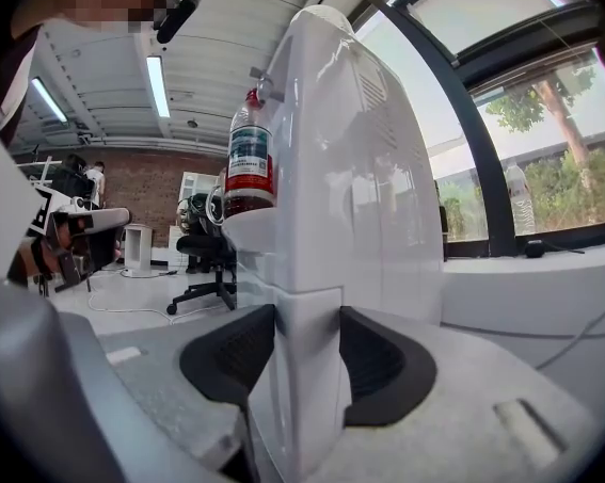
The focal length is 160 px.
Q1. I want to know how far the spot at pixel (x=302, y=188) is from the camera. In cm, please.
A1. 10.0 centimeters

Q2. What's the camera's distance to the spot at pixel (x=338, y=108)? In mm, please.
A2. 118 millimeters

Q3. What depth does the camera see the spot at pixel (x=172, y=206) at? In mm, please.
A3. 2799 millimeters

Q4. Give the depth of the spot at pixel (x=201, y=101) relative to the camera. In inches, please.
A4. 76.9 inches

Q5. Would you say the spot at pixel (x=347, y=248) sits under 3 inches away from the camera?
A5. No

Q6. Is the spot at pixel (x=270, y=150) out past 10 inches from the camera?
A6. No

